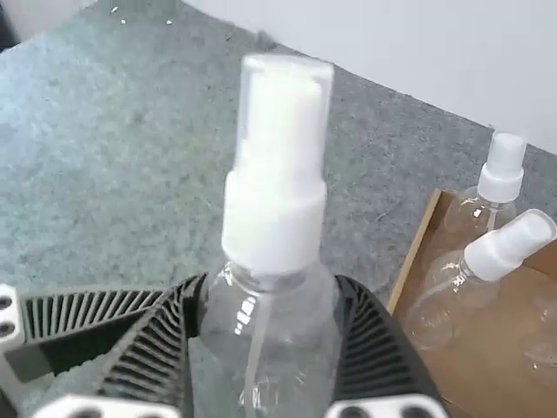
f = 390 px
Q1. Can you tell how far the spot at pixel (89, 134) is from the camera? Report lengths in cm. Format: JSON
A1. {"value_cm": 47.3}

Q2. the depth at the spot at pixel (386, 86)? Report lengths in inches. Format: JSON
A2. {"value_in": 20.7}

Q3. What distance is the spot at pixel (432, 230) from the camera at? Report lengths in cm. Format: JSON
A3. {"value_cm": 37.6}

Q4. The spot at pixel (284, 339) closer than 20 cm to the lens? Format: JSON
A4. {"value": true}

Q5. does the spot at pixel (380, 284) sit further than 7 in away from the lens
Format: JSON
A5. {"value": true}

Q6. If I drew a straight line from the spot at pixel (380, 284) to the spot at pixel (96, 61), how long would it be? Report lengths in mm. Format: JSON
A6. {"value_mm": 494}

